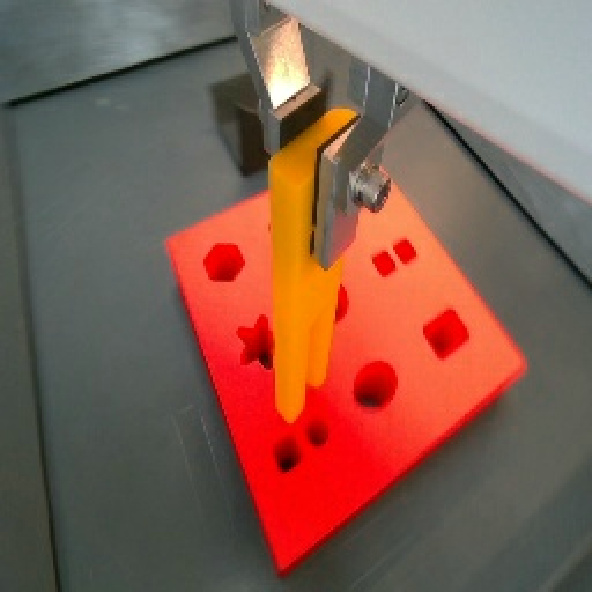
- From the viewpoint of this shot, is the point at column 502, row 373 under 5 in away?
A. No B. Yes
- A.
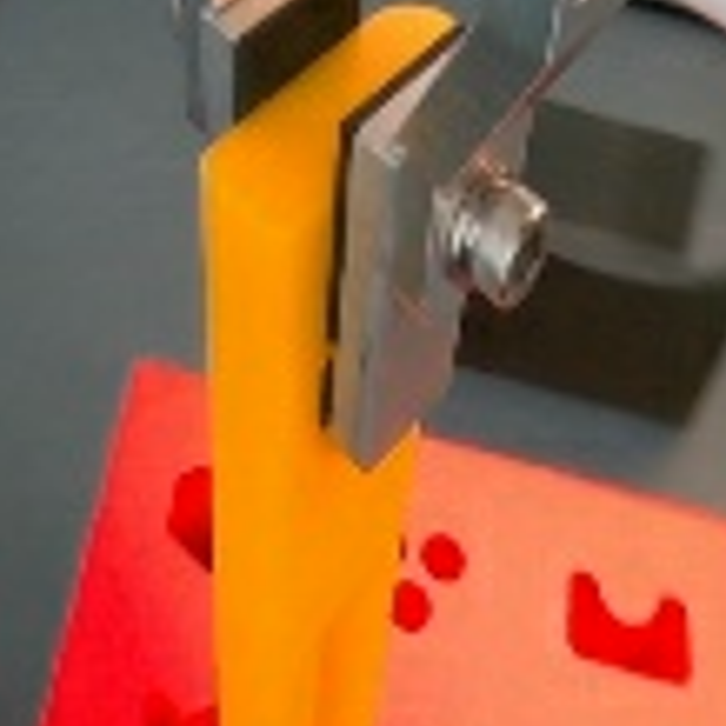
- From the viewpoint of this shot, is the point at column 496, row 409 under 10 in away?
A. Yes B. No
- B.
